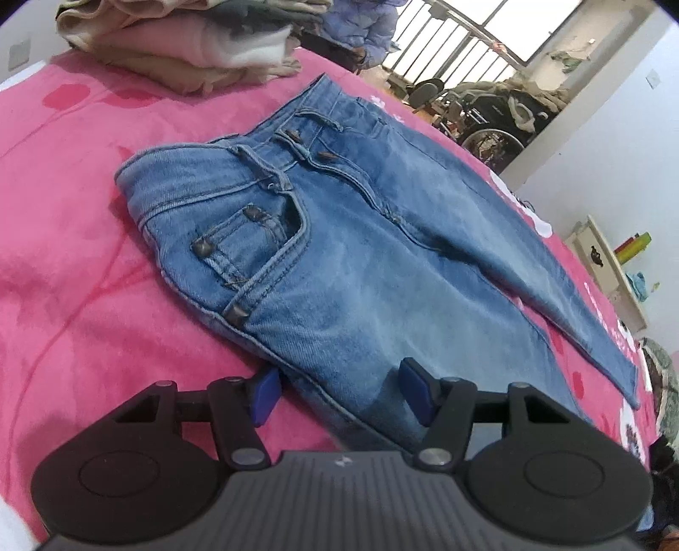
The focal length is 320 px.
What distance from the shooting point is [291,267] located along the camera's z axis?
14.9 centimetres

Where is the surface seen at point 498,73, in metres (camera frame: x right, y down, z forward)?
(1.397, -1.935, 2.078)

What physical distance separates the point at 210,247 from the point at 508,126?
6.275 feet

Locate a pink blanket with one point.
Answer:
(64,263)

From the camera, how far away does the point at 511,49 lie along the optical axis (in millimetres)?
1901

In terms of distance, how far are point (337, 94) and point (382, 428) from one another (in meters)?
0.348

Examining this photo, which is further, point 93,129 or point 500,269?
point 500,269

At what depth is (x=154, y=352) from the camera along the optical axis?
112mm

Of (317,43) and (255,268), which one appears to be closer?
(255,268)

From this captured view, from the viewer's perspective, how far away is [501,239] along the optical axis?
351 mm

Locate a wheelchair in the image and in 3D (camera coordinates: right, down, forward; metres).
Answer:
(492, 123), at (0.886, -0.977, 1.522)

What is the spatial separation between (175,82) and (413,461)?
31.9 centimetres

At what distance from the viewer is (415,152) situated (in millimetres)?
349

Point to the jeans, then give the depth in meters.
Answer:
(382, 263), 0.208 meters

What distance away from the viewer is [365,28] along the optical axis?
3.153 ft

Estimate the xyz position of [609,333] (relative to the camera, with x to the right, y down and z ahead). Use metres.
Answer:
(0.607, 0.100, 0.524)

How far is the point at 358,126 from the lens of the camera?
0.308m

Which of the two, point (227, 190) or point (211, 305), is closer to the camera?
point (211, 305)

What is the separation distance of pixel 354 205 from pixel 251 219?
9.9cm

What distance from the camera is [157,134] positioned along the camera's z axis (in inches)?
7.24
